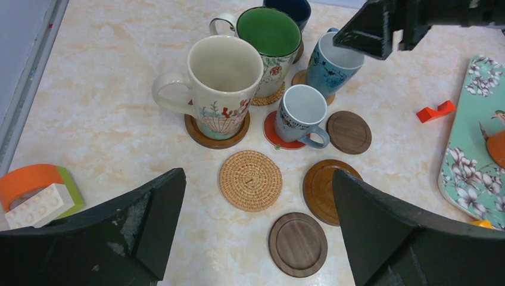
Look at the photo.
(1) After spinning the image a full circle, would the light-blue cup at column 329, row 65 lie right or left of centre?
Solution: right
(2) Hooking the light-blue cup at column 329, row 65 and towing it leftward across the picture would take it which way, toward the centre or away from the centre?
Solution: toward the centre
